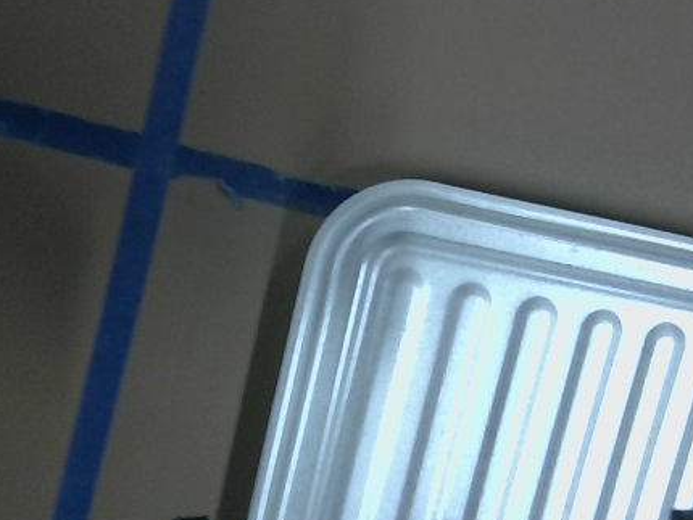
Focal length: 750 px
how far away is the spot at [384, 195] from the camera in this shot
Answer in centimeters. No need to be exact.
21cm
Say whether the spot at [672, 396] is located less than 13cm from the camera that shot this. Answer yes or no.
no
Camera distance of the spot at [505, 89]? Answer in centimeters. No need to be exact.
21cm
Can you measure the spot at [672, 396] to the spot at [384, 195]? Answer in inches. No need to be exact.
4in
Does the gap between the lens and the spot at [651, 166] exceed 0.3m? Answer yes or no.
no
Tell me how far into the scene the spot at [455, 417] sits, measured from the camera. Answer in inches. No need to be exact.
9in
